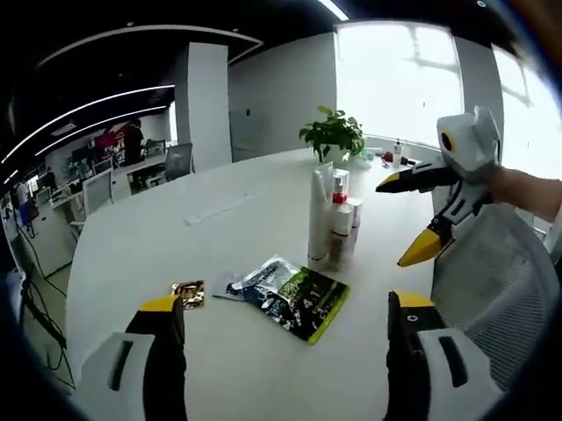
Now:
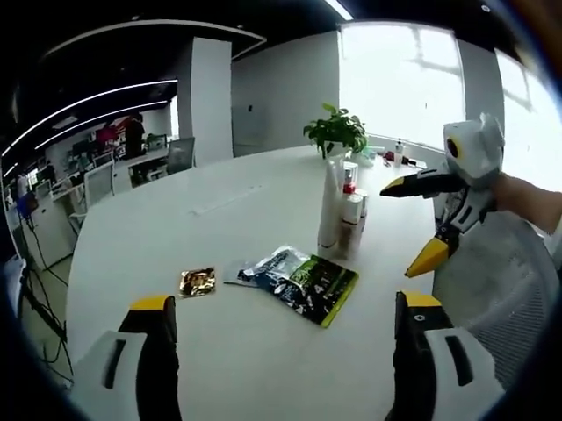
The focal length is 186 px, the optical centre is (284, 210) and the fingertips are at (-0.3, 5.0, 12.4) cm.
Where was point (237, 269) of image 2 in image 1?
[226, 282]
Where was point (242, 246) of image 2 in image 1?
[233, 258]
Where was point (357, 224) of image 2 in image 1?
[349, 235]
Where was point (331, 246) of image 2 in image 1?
[321, 259]
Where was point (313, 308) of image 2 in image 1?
[301, 324]
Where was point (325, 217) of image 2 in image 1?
[313, 228]
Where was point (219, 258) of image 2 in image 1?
[208, 270]
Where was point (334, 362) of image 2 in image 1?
[320, 379]
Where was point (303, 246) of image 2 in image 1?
[294, 257]
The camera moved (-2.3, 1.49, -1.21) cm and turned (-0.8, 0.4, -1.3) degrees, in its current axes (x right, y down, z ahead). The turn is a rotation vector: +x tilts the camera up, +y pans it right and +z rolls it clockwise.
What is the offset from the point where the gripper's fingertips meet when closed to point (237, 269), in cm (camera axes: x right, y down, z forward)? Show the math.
Match in image 1: (226, 282)
Lens distortion: too large to triangulate
Depth ~ 31.1 cm
Right of the camera ~ -8.3 cm
Down from the camera ~ 10.4 cm
Offset = (right, down, depth) - fingertips = (-8.3, 10.4, 31.1) - (-0.3, 5.0, 12.4) = (-8.0, 5.4, 18.7) cm
Between the fingers? no
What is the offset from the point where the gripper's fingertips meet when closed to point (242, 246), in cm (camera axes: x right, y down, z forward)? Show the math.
Match in image 1: (233, 258)
Lens distortion: too large to triangulate
Depth ~ 37.0 cm
Right of the camera ~ -8.6 cm
Down from the camera ~ 7.3 cm
Offset = (right, down, depth) - fingertips = (-8.6, 7.3, 37.0) - (-0.3, 5.0, 12.4) = (-8.3, 2.3, 24.6) cm
Between the fingers? no
